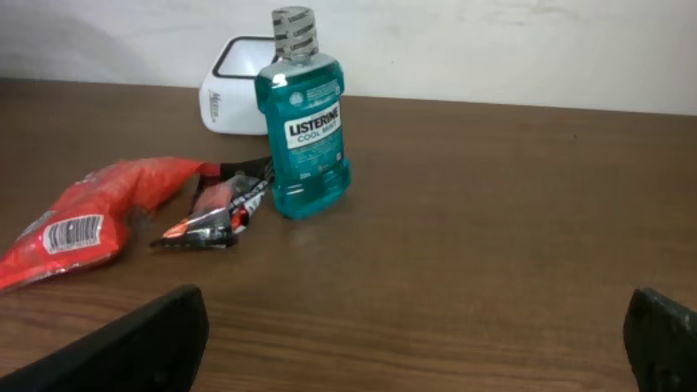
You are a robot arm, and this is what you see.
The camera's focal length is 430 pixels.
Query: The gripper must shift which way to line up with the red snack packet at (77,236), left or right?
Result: Left.
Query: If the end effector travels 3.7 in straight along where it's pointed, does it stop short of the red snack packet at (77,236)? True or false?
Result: True.
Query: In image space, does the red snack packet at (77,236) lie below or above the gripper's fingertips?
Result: Above.
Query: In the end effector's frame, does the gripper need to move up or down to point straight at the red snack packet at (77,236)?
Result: Down.
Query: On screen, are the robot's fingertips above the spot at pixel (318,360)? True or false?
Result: True.
